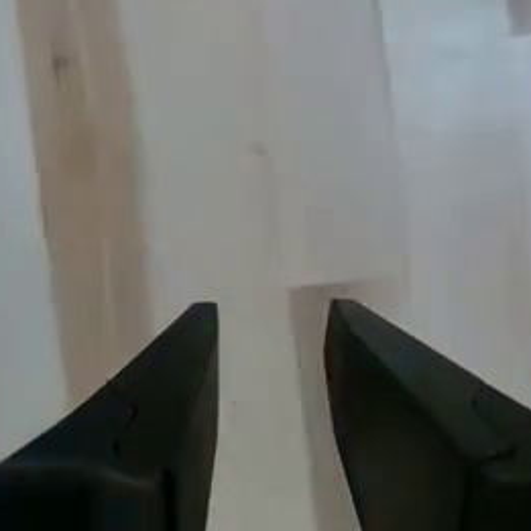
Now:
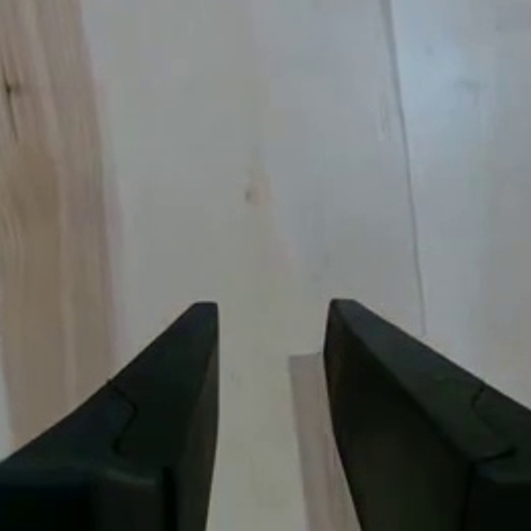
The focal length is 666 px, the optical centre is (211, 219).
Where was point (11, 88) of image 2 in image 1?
[59, 62]
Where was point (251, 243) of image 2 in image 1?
[257, 193]
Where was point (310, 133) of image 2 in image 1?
[308, 100]
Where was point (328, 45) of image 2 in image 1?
[324, 24]
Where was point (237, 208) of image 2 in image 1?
[245, 164]
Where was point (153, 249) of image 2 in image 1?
[175, 198]
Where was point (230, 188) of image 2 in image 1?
[240, 147]
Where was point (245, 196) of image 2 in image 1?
[252, 154]
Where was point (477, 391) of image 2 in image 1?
on the gripper
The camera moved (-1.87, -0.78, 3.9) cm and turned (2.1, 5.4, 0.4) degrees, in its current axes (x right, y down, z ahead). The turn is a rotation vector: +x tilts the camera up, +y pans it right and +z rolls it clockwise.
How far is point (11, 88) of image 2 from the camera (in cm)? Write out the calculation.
Same point in image 1: (59, 62)
Lens distortion: small
Without the rotation = (59, 62) rotated by (-2.1, -5.4, -0.4) degrees = (-8, 85)
Parallax in x = -8 - 11 = -19 px
Pixels from centre = -8 - 211 = -219 px
Depth = (focal length * move right - pixels from centre * move ahead) / parallax = (666 * (-1.87) - (-219) * 3.9) / (-19) = (-1245.42 - (-854.1)) / (-19) = -391.32 / (-19) = 20.6 cm
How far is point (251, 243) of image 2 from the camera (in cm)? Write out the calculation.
Same point in image 1: (257, 193)
Lens distortion: small
Without the rotation = (257, 193) rotated by (-2.1, -5.4, -0.4) degrees = (194, 217)
Parallax in x = 194 - 251 = -57 px
Pixels from centre = 194 - 211 = -17 px
Depth = (focal length * move right - pixels from centre * move ahead) / parallax = (666 * (-1.87) - (-17) * 3.9) / (-57) = (-1245.42 - (-66.3)) / (-57) = -1179.12 / (-57) = 20.7 cm
